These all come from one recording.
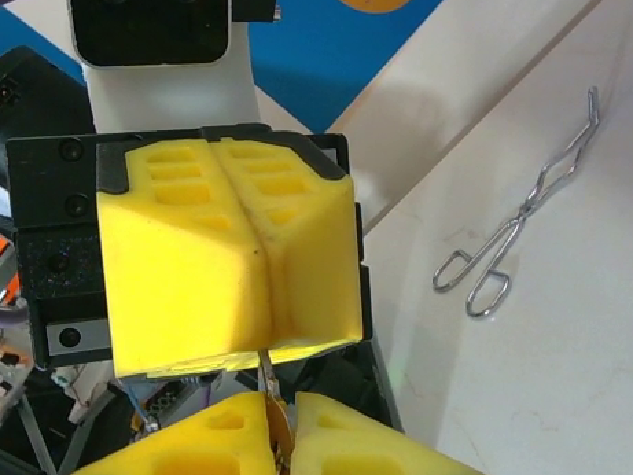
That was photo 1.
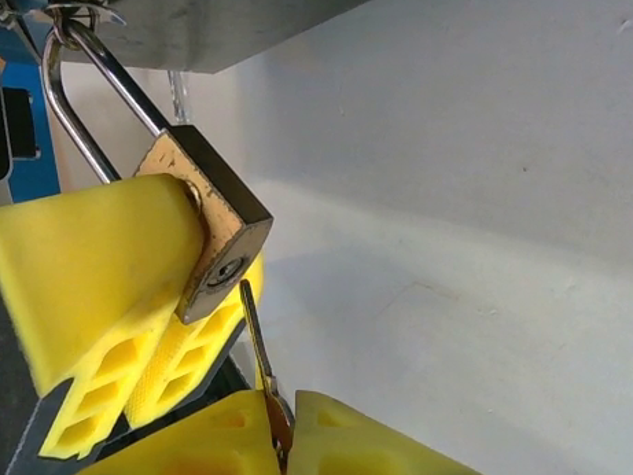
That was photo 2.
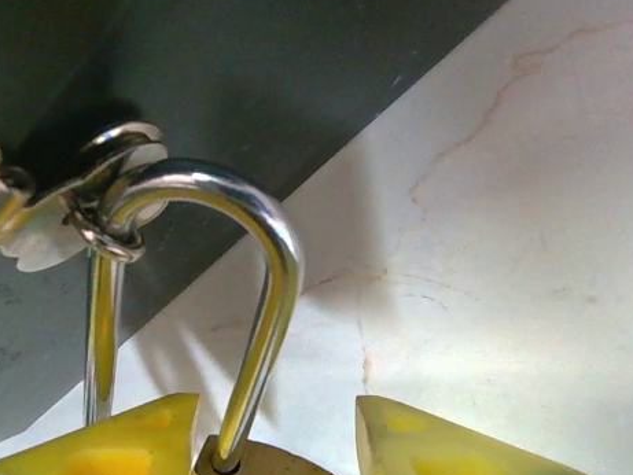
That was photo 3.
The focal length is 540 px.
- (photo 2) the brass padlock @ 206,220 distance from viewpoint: 9.4 cm.
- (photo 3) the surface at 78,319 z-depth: 10.6 cm.
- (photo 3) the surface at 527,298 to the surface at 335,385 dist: 4.0 cm.
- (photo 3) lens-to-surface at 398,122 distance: 10.3 cm.
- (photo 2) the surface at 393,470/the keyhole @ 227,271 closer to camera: The surface at 393,470.
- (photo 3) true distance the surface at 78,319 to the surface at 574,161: 9.7 cm.
